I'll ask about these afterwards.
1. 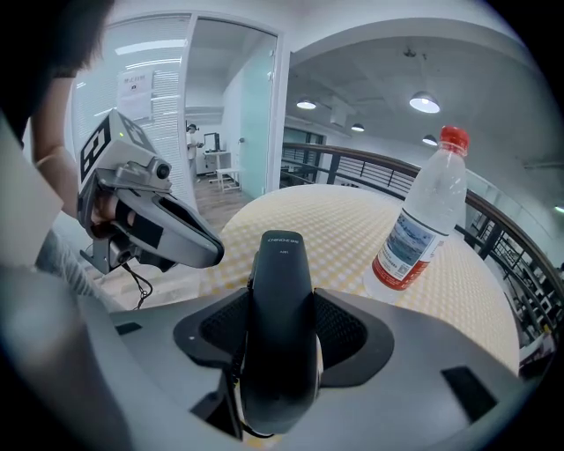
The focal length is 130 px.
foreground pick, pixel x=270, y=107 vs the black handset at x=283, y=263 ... the black handset at x=283, y=263
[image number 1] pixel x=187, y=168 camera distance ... 1082 mm
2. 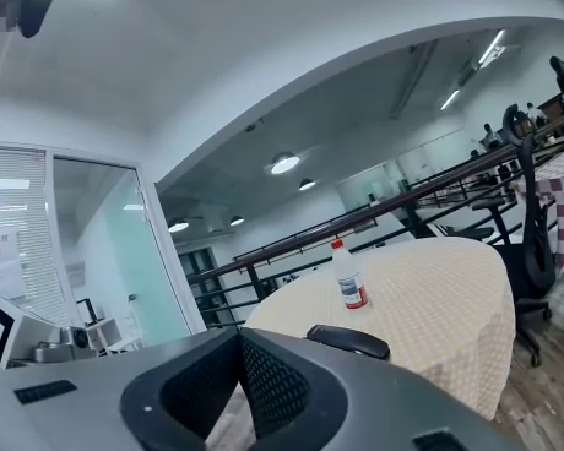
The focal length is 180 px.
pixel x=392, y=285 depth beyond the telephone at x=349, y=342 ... 268 mm
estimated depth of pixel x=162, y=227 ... 1660 mm
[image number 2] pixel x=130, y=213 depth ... 1588 mm
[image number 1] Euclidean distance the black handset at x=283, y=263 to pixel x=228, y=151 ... 3939 mm
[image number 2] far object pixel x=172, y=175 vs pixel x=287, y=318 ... pixel x=172, y=175
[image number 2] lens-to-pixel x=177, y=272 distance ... 1621 mm
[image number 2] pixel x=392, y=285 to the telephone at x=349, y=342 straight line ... 364 mm
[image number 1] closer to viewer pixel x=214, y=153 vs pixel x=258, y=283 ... pixel x=258, y=283
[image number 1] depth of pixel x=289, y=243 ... 136 mm
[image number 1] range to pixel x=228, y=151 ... 3198 mm
